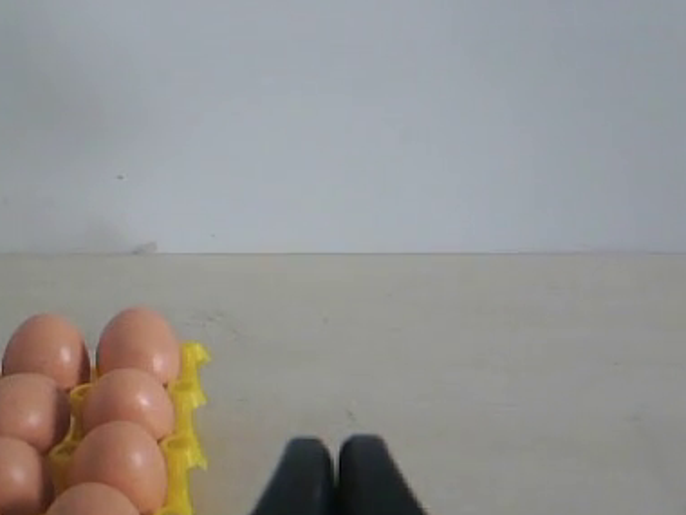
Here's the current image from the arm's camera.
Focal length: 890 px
**Question:** What distance is the spot at pixel <630, 154> from the camera at? Round it. Tell me briefly.
**Answer:** Roughly 64 centimetres.

**Question:** How far is the yellow tray located at <188, 463> from where the picture was taken? Round it. Tell me briefly.
**Answer:** Around 40 centimetres.

**Question:** How far is the spot at pixel <289, 221> from me, looking through this camera? Round it. Tell me briefly.
**Answer:** Estimated at 69 centimetres.

**Question:** distance camera the spot at pixel <398, 261>
Round it. Tell me briefly.
**Answer:** Roughly 68 centimetres from the viewpoint.

**Question:** Find the real distance, not the image one, between the yellow tray located at <188, 463> and the spot at pixel <89, 268>. Round it. Answer in a sentence.
**Answer:** They're about 33 centimetres apart.

**Question:** What's the z-distance of the spot at pixel <212, 170> from the camera? Round it. Answer in a sentence.
**Answer:** The spot at pixel <212, 170> sits about 67 centimetres away.

**Question:** If I'm looking through this camera, how far away is the spot at pixel <89, 268>? Round it. Tell me briefly.
**Answer:** About 69 centimetres from the camera.

**Question:** Estimate the distance between the camera and the spot at pixel <168, 217>. Round it. Tell me briefly.
**Answer:** 69 centimetres, roughly.

